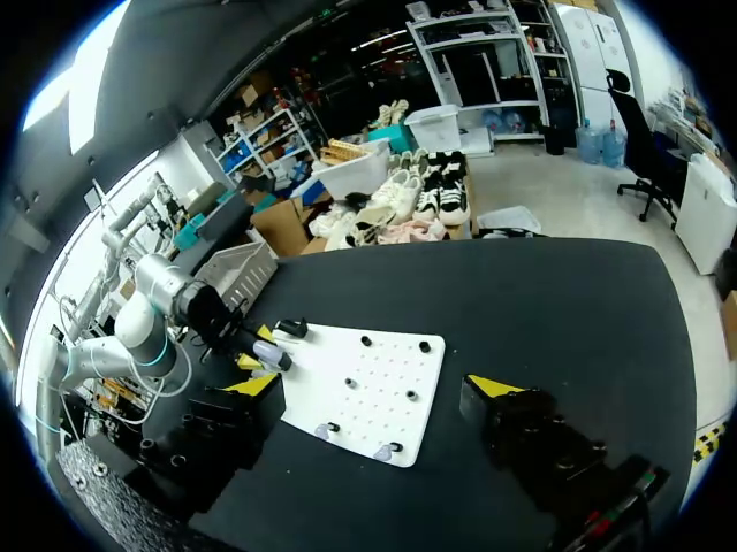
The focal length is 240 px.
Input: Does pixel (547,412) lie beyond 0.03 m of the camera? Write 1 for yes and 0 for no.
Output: 1
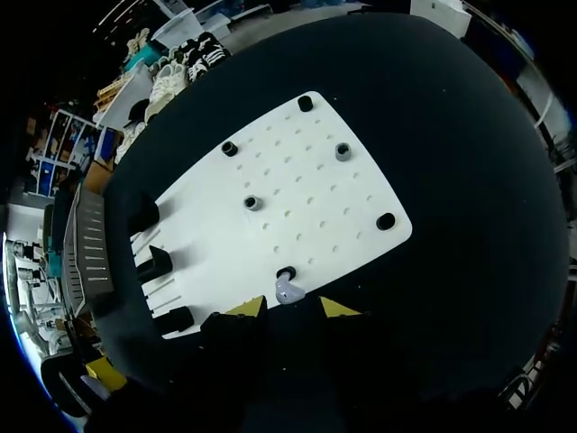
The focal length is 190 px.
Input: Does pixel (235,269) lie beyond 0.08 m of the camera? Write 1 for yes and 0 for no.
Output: 1
